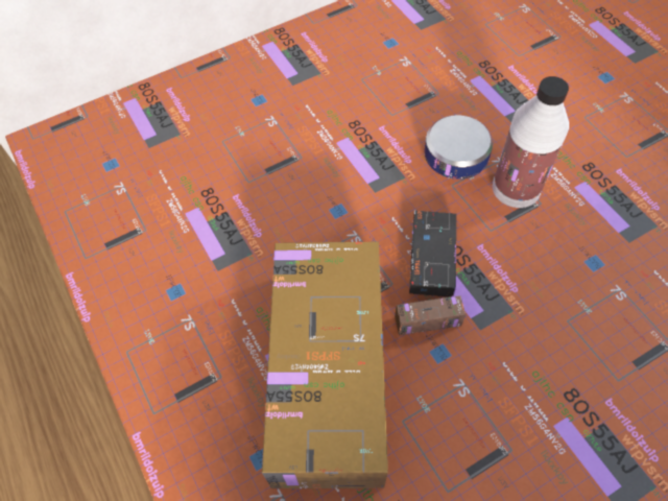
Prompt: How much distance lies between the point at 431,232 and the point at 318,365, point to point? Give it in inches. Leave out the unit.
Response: 9.1

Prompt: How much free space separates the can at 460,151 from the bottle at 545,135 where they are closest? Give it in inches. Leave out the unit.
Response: 0.7

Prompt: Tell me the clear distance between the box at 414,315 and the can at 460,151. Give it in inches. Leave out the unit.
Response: 7.1

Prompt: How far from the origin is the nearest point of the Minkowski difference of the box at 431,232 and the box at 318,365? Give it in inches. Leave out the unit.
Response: 1.5

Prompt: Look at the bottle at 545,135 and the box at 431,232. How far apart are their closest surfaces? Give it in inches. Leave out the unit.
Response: 2.7

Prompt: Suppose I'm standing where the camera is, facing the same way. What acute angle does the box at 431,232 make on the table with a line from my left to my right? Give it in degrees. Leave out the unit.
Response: 84

